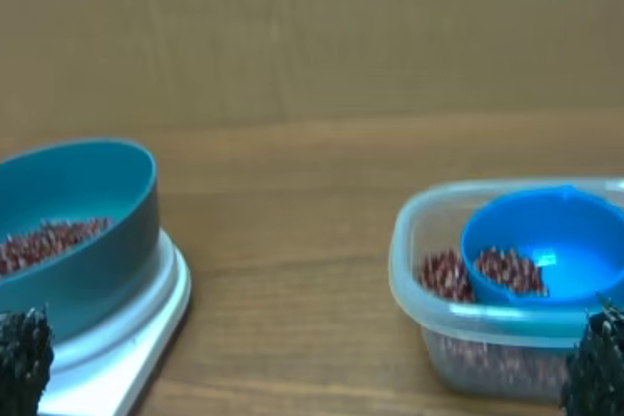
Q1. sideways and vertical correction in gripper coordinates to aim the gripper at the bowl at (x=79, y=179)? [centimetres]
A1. Left 18.3 centimetres, down 12.5 centimetres

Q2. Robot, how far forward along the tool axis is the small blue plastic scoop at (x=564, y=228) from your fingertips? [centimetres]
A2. 19.6 centimetres

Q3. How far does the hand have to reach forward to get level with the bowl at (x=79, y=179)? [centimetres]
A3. 28.7 centimetres

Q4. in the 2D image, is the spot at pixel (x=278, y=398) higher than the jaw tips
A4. No

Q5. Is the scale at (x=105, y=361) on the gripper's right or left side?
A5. Left

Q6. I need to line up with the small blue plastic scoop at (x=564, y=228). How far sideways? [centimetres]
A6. Right 14.4 centimetres

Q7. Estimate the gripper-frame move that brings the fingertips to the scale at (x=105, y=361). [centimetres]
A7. Left 12.4 centimetres, down 17.6 centimetres, forward 16.0 centimetres

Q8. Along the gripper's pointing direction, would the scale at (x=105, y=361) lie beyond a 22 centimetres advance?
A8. No

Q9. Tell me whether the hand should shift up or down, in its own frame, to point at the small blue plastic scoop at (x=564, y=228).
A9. Down

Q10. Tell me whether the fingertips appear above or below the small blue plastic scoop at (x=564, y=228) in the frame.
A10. Below

